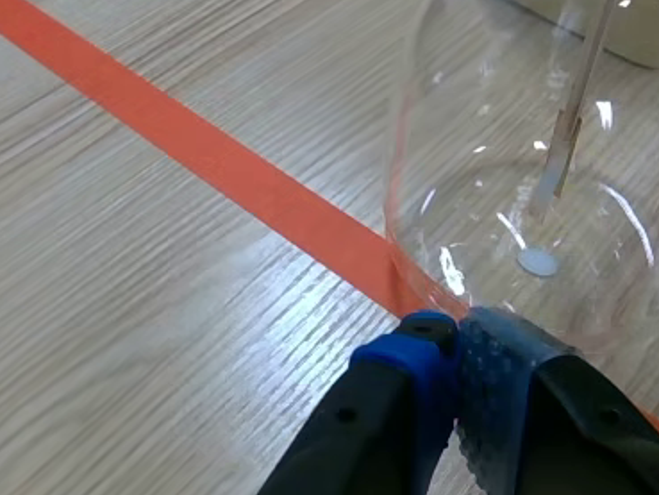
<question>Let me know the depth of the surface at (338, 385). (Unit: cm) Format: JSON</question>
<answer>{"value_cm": 11.3}</answer>
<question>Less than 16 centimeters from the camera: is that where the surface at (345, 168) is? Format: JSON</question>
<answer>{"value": false}</answer>
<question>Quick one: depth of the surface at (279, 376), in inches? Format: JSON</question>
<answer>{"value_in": 7.6}</answer>
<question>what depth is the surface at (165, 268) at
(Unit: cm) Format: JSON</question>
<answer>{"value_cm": 21.9}</answer>
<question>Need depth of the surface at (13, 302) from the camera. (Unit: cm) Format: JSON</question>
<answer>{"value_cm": 21.4}</answer>
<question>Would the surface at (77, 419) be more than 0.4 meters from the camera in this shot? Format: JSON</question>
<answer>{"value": false}</answer>
